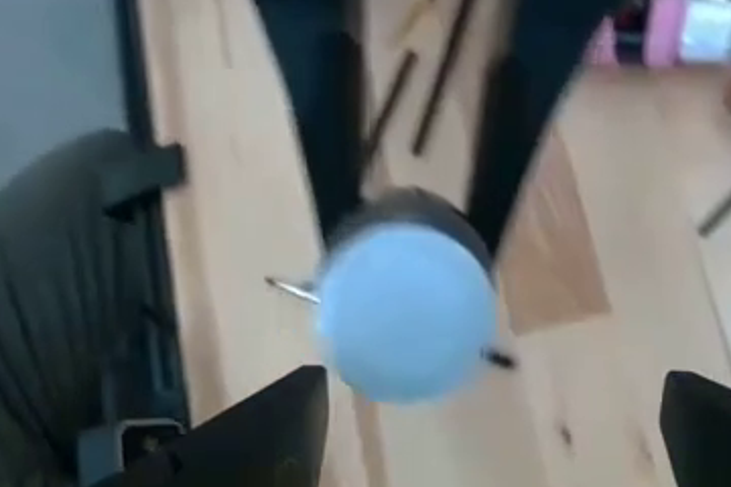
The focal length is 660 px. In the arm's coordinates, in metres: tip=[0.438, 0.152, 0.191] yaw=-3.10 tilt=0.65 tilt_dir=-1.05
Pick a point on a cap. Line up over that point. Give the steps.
Cap: pixel (403, 311)
Where the gripper would land: (498, 394)
Gap right in the image ≈ -0.009 m
Gap up in the image ≈ 0.011 m
Image right, in the arm's axes = (cos(yaw), sin(yaw)) = (cos(-3.10), sin(-3.10)) = (-0.999, -0.042)
Image up, in the arm's axes = (-sin(yaw), cos(yaw)) = (0.042, -0.999)
Move = gap right × image right + gap up × image up = -0.009 × (-0.999, -0.042) + 0.011 × (0.042, -0.999) = (0.009, -0.011) m
New position = tip + move = (0.438, 0.152) + (0.009, -0.011) = (0.447, 0.141) m
Length of the move = √(0.009² + (-0.011)²) = 0.014 m
Already lined up (within 0.02 m)? 0.014 < 0.02, so yes
